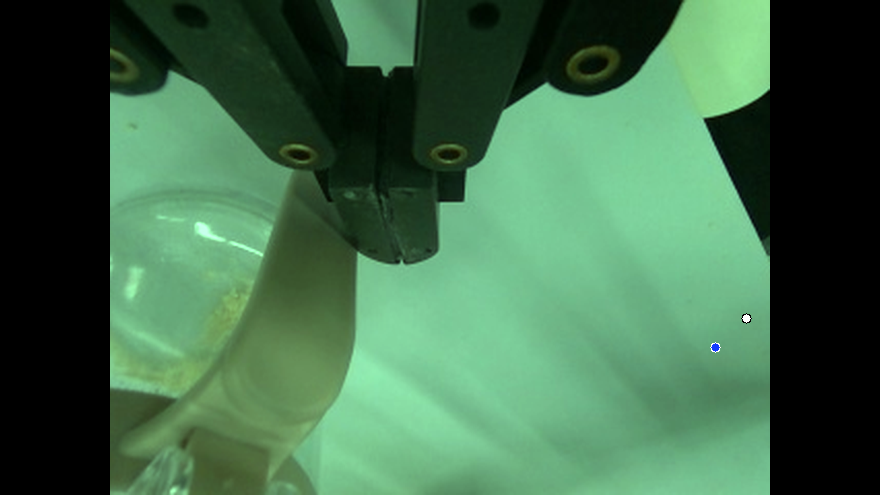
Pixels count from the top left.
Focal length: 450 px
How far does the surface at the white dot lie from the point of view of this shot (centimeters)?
The depth of the surface at the white dot is 21 cm.
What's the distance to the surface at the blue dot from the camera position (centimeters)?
Measured from the camera, the surface at the blue dot is 22 cm away.
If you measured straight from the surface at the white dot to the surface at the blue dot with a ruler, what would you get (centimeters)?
From the surface at the white dot to the surface at the blue dot it is 2 cm.
